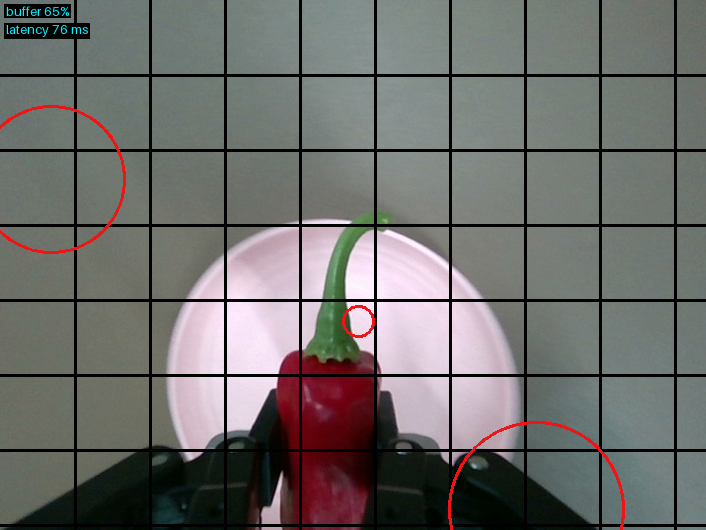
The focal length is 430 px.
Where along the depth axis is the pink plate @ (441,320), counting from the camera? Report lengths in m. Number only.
0.245
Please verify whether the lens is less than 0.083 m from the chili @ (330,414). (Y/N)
N
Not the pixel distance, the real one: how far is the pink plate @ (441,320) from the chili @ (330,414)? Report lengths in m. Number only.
0.136
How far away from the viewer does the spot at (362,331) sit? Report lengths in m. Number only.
0.256
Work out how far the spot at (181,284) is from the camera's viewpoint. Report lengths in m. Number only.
0.279
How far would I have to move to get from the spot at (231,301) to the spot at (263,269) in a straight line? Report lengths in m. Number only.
0.028
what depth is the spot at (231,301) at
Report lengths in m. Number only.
0.258
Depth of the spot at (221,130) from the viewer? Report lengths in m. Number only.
0.264
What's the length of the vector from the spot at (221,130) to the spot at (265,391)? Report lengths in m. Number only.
0.164
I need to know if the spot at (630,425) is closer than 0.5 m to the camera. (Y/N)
Y
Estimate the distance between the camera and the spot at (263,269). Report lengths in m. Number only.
0.254
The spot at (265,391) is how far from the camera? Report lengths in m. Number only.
0.267
